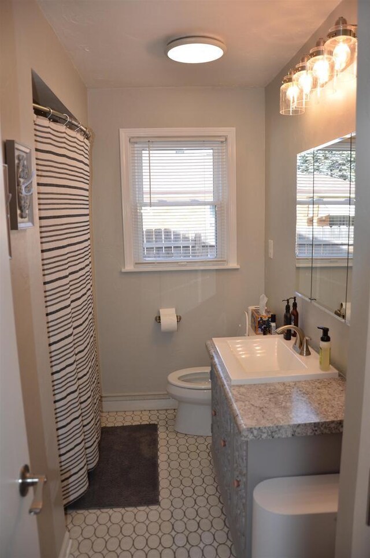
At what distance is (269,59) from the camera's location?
2.60m

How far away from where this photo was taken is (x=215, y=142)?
128 inches

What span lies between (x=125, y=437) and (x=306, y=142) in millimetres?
2276

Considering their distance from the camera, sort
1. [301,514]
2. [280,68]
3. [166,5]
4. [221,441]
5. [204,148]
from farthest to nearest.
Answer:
[204,148] > [280,68] > [221,441] > [166,5] > [301,514]

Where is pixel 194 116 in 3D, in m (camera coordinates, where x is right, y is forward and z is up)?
(0.07, 3.20, 1.19)

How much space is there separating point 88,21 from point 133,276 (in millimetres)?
1774

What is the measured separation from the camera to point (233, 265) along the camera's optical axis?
3.38 m

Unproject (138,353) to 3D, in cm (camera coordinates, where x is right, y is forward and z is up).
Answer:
(-37, 346, -59)

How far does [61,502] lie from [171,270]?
69.2 inches

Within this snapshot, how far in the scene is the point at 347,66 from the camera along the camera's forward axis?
1788 mm

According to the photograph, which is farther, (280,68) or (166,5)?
(280,68)

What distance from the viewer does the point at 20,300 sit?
1.62 meters

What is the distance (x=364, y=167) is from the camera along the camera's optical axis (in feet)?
3.42

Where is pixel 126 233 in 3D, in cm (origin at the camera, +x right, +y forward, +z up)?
(-44, 329, 34)

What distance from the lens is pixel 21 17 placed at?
5.50 feet

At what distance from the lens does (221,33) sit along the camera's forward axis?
220cm

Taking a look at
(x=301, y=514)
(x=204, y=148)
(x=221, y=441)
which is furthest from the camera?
(x=204, y=148)

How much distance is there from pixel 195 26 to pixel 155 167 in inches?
49.2

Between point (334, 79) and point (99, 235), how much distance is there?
2.01 meters

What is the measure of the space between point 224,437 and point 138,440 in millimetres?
1094

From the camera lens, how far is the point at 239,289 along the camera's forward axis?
3.43m

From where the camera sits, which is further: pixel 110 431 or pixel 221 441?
pixel 110 431
